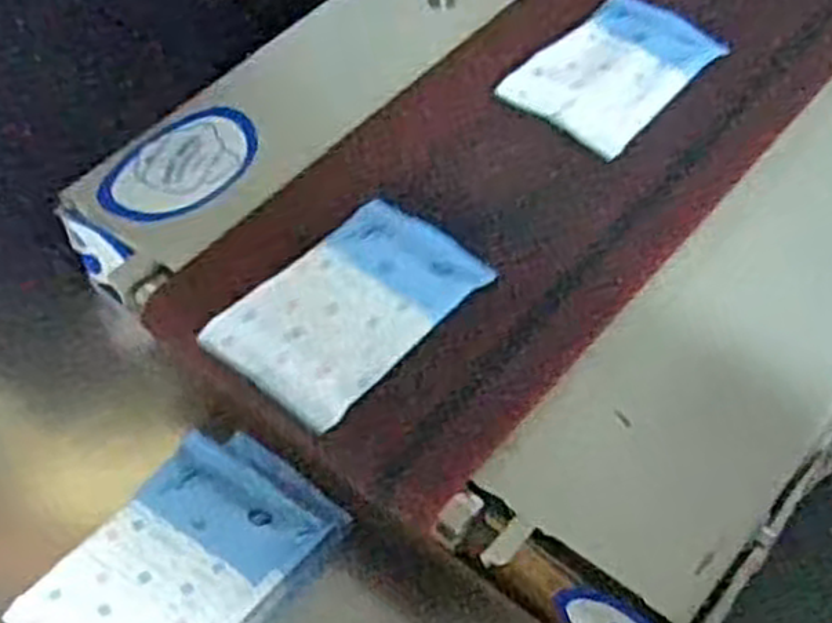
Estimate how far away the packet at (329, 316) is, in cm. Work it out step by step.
Opposite edges: (259, 390), (436, 225)
Physical size ≈ 12.4 cm
Apparent size = √((436 - 259)² + (390 - 225)²) = 242 px
Focal length ≈ 1040 px
Depth = focal length × physical size / apparent size = 1040 × 12.4 / 242 = 53.3 cm
